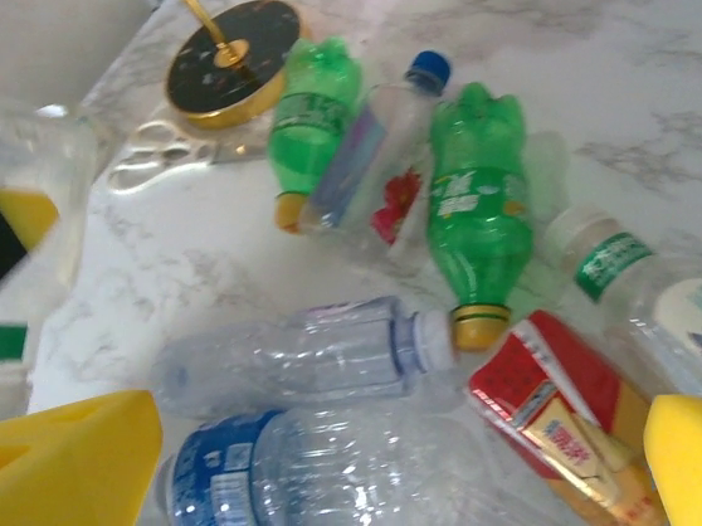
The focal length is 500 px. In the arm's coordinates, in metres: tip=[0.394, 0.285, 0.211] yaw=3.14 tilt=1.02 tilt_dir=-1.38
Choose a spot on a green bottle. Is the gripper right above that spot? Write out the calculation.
Green bottle: pixel (479, 224)
Spot straight below the gripper: (520, 494)
Error right in the image ≈ 0.001 m
Error up in the image ≈ 0.123 m
Image right, in the arm's axes = (cos(yaw), sin(yaw)) = (cos(3.14), sin(3.14)) = (-1.000, 0.002)
Image up, in the arm's axes = (-sin(yaw), cos(yaw)) = (-0.002, -1.000)
Move = error right × image right + error up × image up = 0.001 × (-1.000, 0.002) + 0.123 × (-0.002, -1.000) = (-0.001, -0.123) m
Target = tip + move = (0.394, 0.285) + (-0.001, -0.123) = (0.393, 0.162) m
Length of the move = √((-0.001)² + (-0.123)²) = 0.123 m
Lined up (within 0.02 m)? 0.123 ≥ 0.02, so no
